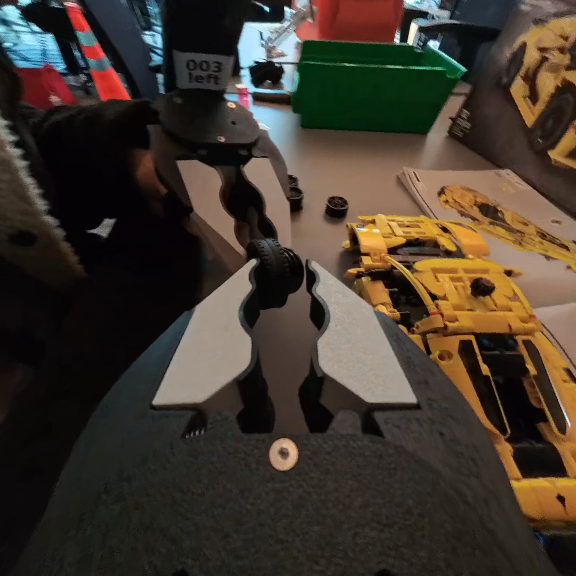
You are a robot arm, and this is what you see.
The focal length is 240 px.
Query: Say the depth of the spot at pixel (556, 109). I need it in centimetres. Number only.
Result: 33.8
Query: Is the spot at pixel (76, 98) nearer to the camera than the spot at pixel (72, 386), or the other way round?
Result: spot at pixel (72, 386)
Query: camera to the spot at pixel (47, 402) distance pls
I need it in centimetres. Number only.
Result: 15.4
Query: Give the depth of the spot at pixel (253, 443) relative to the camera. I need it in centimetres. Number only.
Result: 5.1
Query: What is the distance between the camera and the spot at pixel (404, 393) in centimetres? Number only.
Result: 6.5
